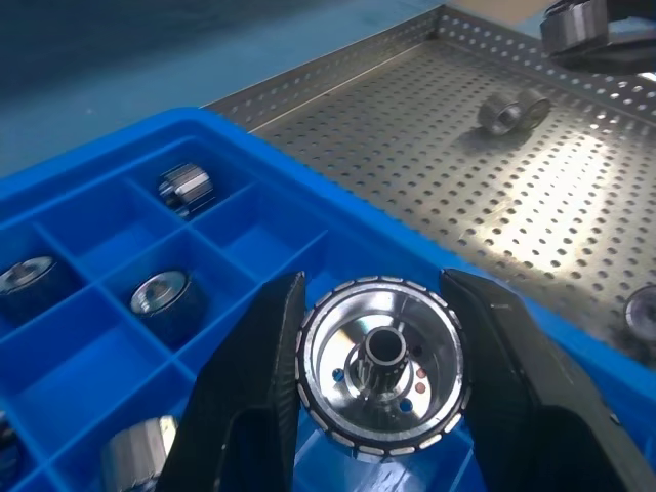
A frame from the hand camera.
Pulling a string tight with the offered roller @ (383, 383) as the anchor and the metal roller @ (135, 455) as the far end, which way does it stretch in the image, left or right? left
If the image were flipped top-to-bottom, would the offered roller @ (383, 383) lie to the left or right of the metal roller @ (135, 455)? right
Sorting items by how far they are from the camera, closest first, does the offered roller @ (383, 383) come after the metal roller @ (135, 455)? no
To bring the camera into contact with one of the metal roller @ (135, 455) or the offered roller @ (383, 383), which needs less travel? the offered roller
